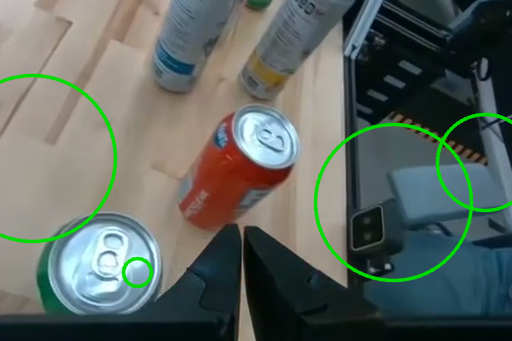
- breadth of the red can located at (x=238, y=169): 0.059 metres
